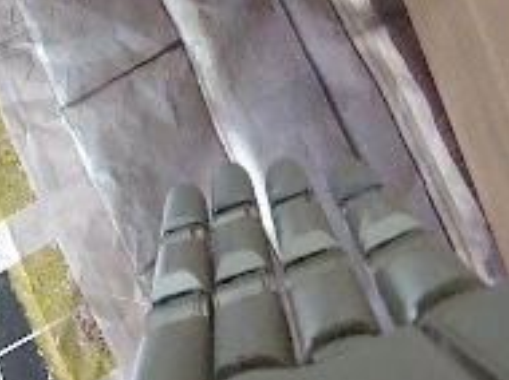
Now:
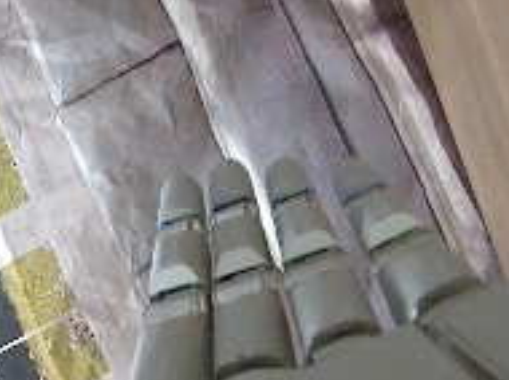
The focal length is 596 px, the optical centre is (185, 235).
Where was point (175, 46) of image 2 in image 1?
[177, 46]
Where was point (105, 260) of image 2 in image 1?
[112, 258]
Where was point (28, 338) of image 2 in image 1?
[36, 335]
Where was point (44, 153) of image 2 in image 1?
[50, 154]
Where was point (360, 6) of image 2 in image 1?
[359, 4]
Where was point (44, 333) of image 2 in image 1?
[52, 330]
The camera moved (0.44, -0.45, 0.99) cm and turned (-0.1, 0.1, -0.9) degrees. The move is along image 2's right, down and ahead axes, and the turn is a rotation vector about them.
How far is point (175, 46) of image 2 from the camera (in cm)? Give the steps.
In image 1: (177, 46)
Lens distortion: small, but non-square pixels can throw off triangulation
Depth by eye ≈ 63.0 cm
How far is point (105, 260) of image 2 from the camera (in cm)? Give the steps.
In image 1: (112, 258)
Lens distortion: small
With the camera's turn undone = (112, 258) rotated by (0.1, -0.1, 0.9) degrees = (111, 256)
Disparity in x = 111 - 105 = 6 px, too small to triangulate
Depth by eye ≈ 62.9 cm
